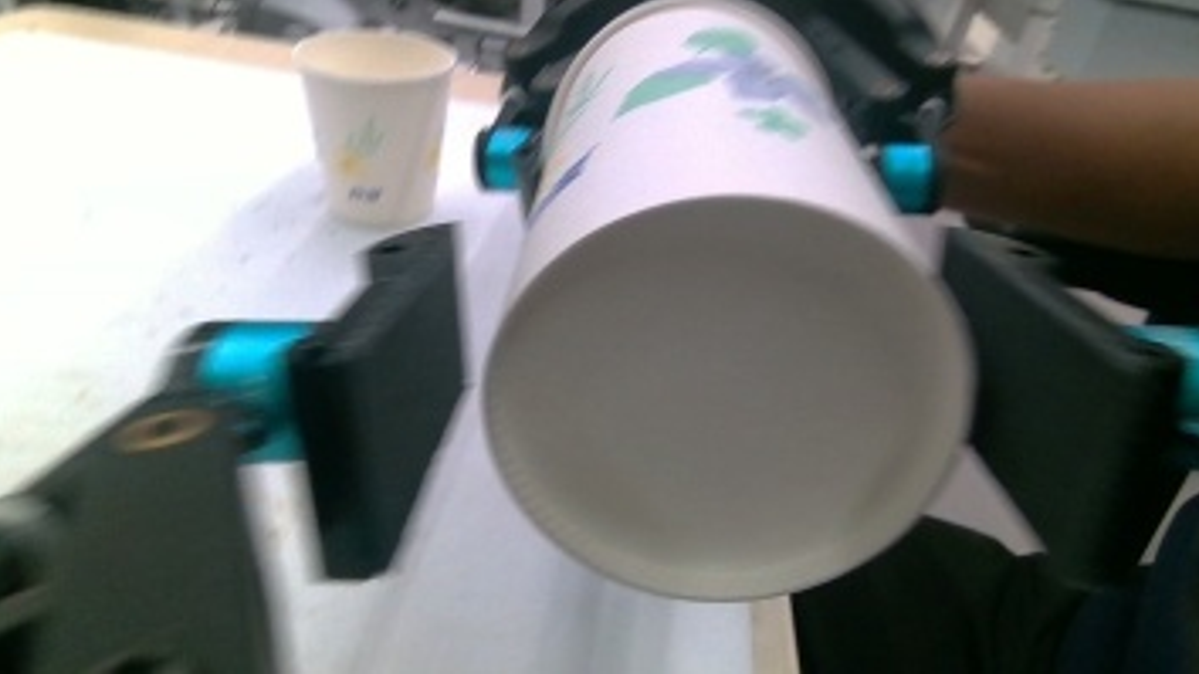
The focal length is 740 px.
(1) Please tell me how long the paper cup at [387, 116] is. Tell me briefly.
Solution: In real life, the paper cup at [387, 116] is about 0.096 m long.
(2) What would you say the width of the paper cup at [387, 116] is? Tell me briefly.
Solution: The breadth of the paper cup at [387, 116] is about 0.057 m.
